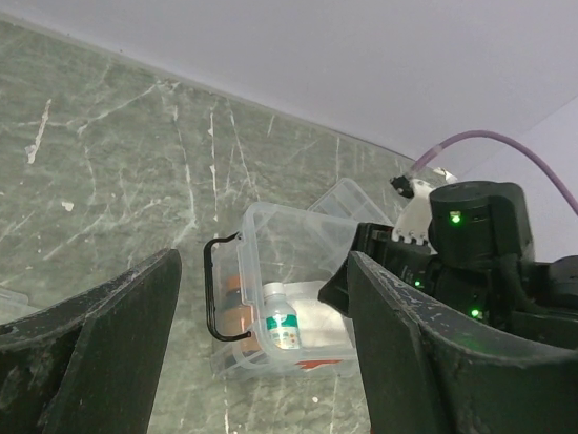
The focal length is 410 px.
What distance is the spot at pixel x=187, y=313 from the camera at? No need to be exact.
The estimated depth of the spot at pixel x=187, y=313 from the camera is 0.46 m.
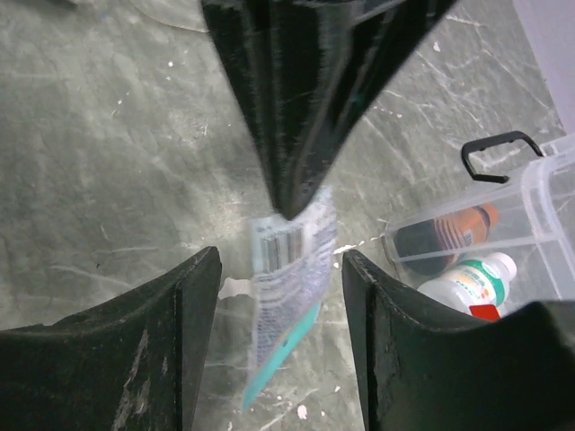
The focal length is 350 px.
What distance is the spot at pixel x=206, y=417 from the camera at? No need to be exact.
The estimated depth of the spot at pixel x=206, y=417 from the camera is 0.19 m.
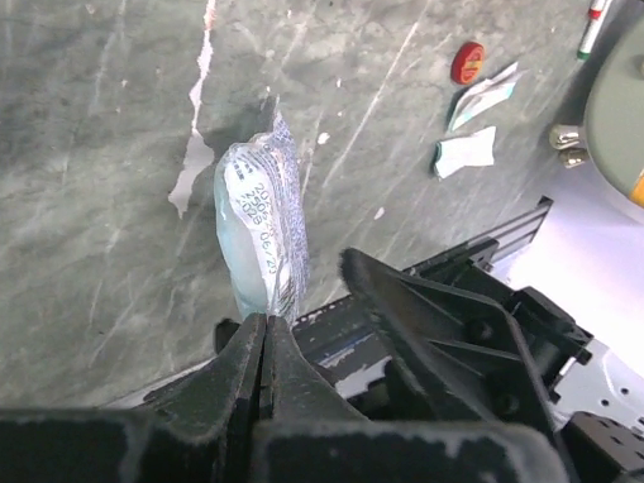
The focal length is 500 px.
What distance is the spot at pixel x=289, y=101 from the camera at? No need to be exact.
The estimated depth of the spot at pixel x=289, y=101 from the camera is 0.23 m.
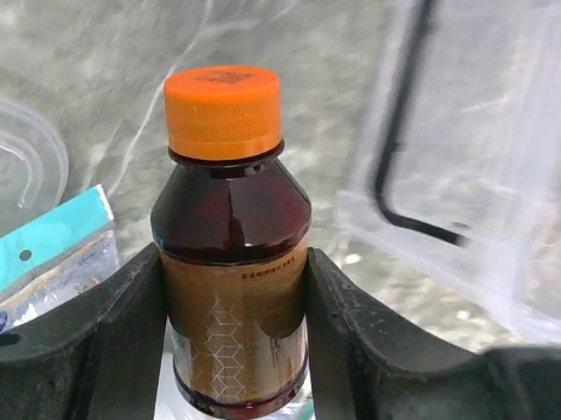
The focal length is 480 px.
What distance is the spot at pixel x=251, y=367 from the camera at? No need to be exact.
The estimated depth of the spot at pixel x=251, y=367 from the camera is 0.13 m.
